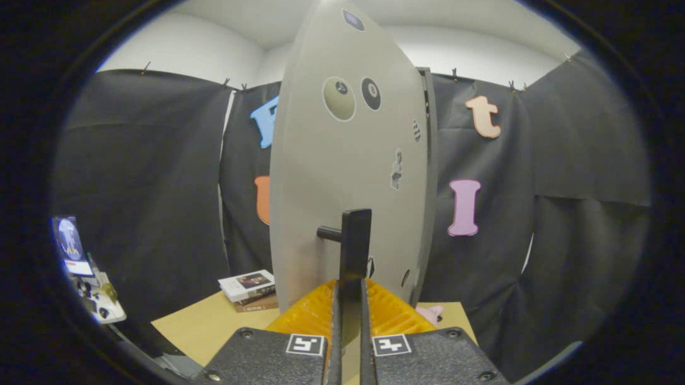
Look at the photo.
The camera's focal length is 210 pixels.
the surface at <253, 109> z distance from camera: 99.5 cm
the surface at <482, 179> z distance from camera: 75.4 cm
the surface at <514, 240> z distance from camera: 70.5 cm
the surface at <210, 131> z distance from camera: 90.3 cm
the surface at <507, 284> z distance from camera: 69.3 cm
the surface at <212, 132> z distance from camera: 91.9 cm
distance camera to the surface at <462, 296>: 74.2 cm
